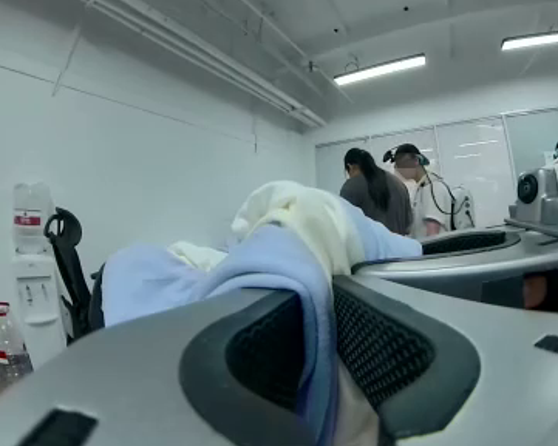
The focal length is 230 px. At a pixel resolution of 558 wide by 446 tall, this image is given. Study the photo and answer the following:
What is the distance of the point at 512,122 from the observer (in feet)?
6.851

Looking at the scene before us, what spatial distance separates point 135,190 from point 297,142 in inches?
114.49

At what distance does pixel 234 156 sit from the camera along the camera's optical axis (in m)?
2.922

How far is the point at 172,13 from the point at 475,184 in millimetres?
4484

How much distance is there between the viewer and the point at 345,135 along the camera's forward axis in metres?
3.705

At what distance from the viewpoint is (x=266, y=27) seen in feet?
8.045

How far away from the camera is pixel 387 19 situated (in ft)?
6.764

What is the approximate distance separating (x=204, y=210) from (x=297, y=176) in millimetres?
1969

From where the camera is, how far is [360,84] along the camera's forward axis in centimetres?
340.6

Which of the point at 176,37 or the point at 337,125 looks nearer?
the point at 176,37

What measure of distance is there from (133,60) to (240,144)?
1607 mm

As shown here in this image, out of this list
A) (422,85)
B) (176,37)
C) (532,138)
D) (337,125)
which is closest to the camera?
(176,37)

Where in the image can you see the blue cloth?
(283,272)

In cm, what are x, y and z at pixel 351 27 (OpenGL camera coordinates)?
(94.6, 268.0, -236.2)

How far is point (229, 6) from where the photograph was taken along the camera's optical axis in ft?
6.677

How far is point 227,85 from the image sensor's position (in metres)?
2.735

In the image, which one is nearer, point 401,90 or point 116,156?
point 116,156

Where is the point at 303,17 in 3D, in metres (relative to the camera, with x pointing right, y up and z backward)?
(0.240, 2.668, -2.286)
